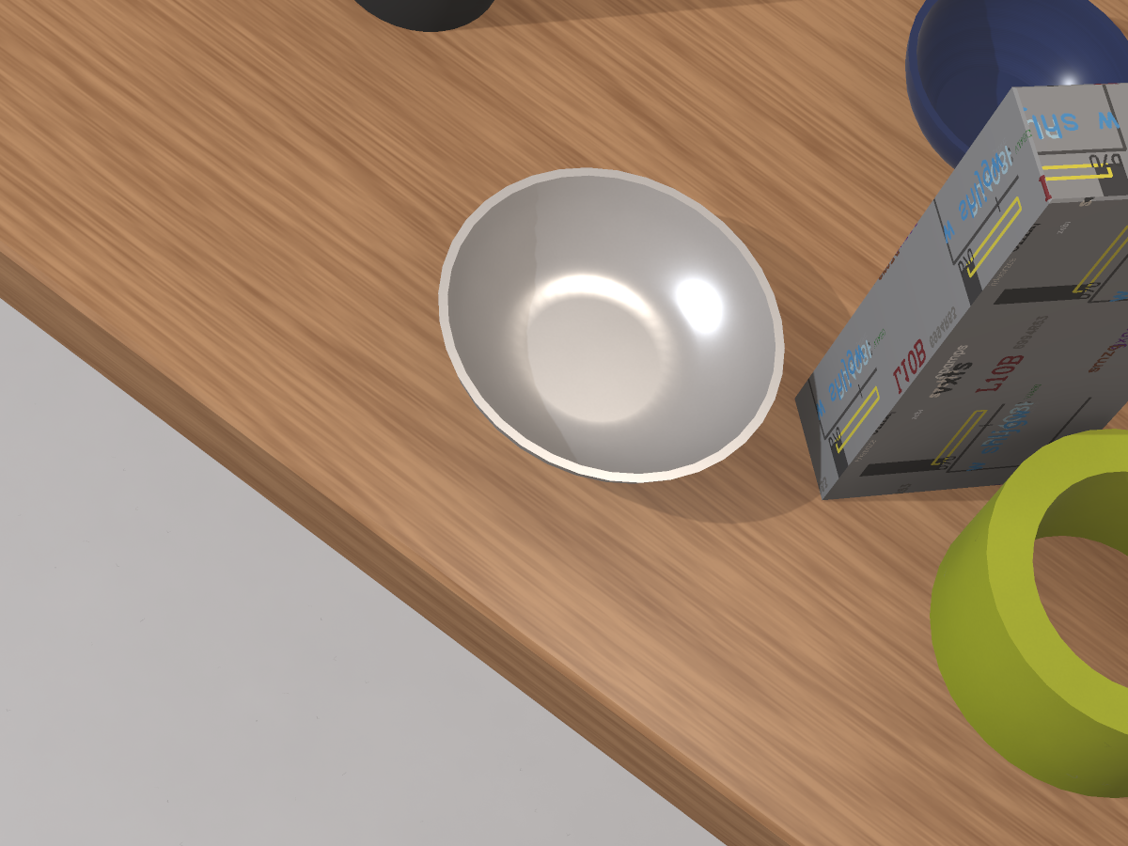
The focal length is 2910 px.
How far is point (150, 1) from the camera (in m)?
0.961
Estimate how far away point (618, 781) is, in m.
1.816
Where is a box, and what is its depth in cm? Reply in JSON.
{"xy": [989, 310], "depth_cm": 83.4}
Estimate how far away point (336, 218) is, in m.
0.941
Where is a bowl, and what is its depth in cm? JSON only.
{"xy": [610, 325], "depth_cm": 94.4}
